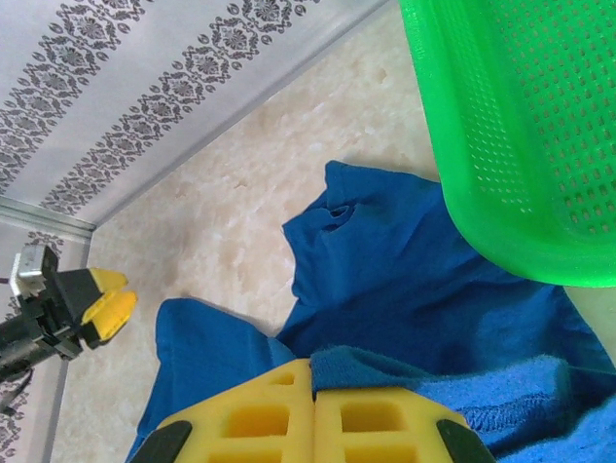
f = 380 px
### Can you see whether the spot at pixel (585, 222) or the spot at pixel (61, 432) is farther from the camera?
the spot at pixel (61, 432)

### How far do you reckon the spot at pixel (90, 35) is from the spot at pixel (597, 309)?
roughly 59.7 cm

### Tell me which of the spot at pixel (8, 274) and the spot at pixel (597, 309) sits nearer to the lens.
the spot at pixel (597, 309)

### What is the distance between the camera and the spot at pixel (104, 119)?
roughly 61.3 cm

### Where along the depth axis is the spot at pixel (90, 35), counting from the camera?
roughly 48.4 cm

